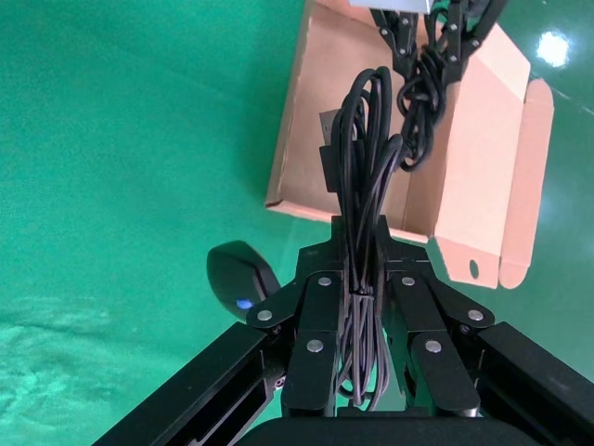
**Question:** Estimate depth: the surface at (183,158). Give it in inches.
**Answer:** In this image, the depth of the surface at (183,158) is roughly 15.4 inches.

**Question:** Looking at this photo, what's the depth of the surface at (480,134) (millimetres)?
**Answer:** From the lens, the surface at (480,134) is about 473 millimetres away.

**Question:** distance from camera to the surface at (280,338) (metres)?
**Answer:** In camera coordinates, the surface at (280,338) has a depth of 0.101 metres.

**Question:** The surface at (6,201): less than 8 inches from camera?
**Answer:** No.

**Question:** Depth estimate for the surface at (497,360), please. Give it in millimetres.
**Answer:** The z-distance from the camera to the surface at (497,360) is 86 millimetres.

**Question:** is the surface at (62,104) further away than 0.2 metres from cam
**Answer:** Yes.

